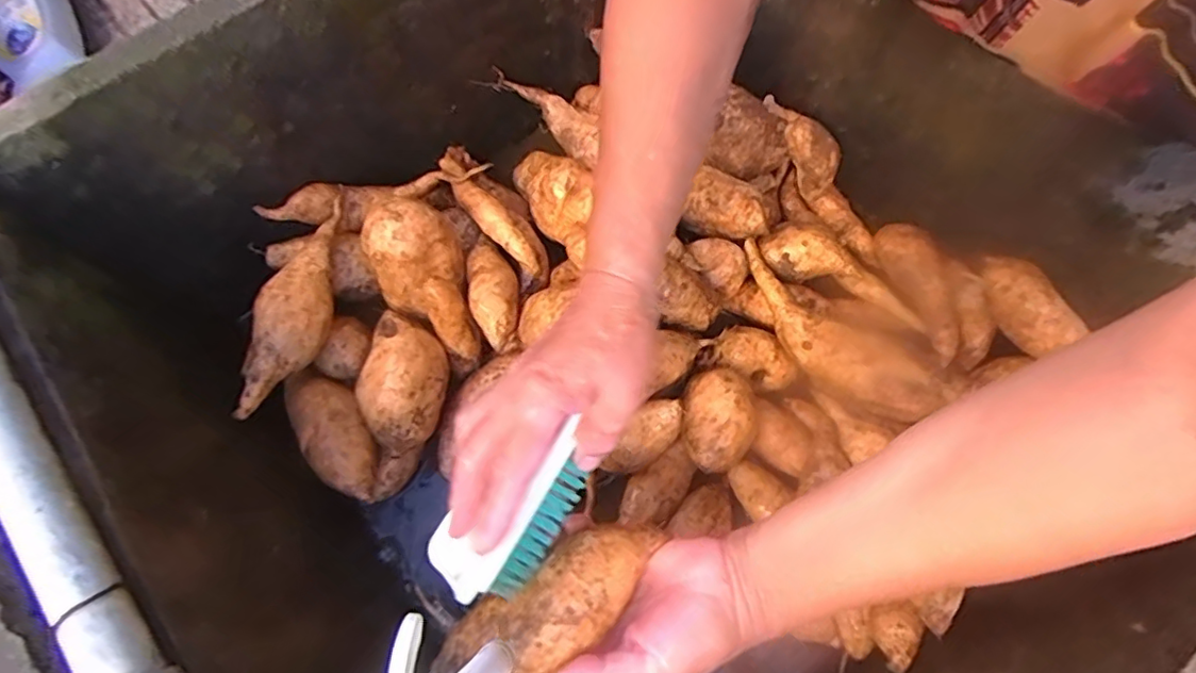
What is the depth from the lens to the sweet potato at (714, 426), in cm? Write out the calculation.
Opposite edges: (719, 367), (719, 473)
Real size across the line of sight ≈ 7.7 cm
Size in the image = 473 - 367 = 106 px
Focal length ≈ 610 px
Distance = focal length × real size / size in the image = 610 × 7.7 / 106 = 44.3 cm
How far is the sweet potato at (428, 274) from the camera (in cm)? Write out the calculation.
Opposite edges: (391, 196), (466, 372)
Real size across the line of sight ≈ 14.5 cm
Size in the image = √((466 - 391)² + (372 - 196)²) = 191 px
Distance = focal length × real size / size in the image = 610 × 14.5 / 191 = 46.3 cm
